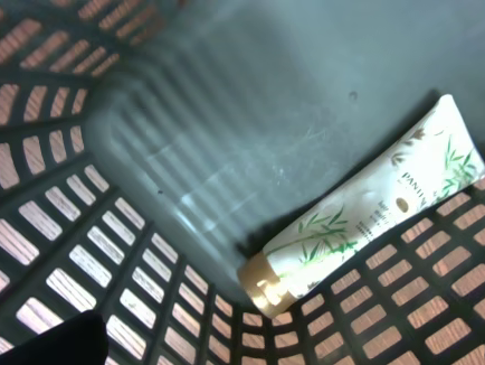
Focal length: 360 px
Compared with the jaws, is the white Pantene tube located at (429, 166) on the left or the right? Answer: right
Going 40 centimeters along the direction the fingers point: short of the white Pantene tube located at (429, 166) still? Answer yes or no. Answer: no
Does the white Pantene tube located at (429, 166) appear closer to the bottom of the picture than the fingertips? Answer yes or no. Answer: no
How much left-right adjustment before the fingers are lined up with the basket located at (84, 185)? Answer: 13.1 centimeters to the left
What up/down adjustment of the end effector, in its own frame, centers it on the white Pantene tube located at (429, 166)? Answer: 2.2 centimeters down
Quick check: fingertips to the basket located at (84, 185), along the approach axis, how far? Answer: about 14.0 centimeters
